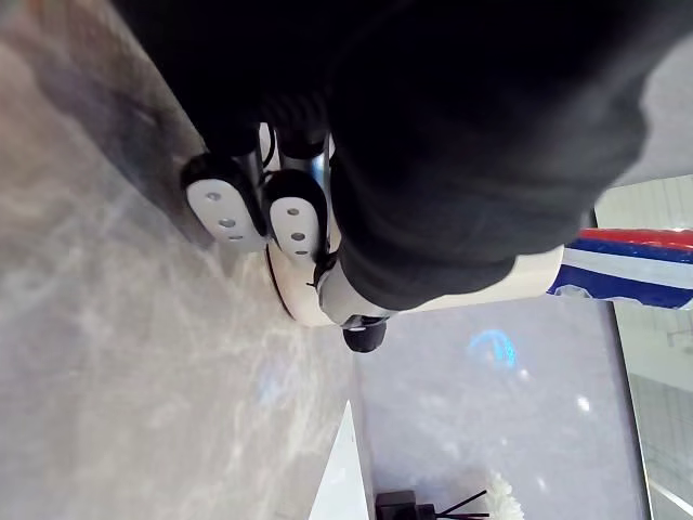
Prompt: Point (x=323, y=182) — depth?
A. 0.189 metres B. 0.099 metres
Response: B. 0.099 metres

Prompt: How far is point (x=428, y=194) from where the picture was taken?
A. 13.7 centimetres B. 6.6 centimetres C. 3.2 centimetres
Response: B. 6.6 centimetres

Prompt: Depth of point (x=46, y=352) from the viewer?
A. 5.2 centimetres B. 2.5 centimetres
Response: A. 5.2 centimetres

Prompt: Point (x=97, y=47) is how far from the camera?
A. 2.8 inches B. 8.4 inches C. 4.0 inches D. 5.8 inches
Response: A. 2.8 inches

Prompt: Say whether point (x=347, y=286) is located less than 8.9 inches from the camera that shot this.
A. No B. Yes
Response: B. Yes

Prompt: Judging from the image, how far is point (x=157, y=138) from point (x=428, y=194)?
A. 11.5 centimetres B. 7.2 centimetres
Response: B. 7.2 centimetres

